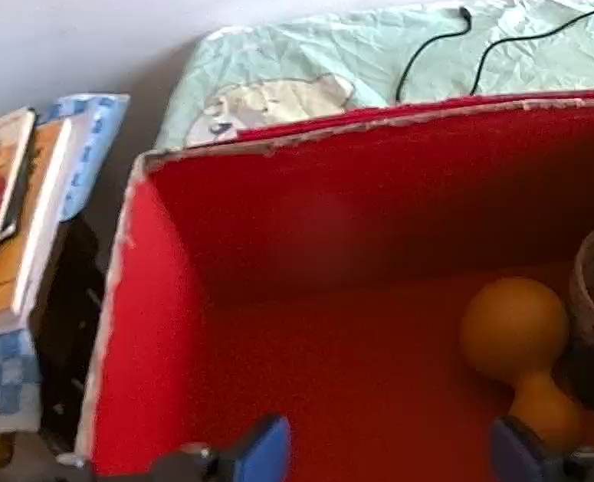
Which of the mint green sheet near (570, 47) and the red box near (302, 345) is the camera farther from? mint green sheet
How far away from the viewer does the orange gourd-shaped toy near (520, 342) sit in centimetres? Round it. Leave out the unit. 26
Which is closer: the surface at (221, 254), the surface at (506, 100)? surface at (506, 100)
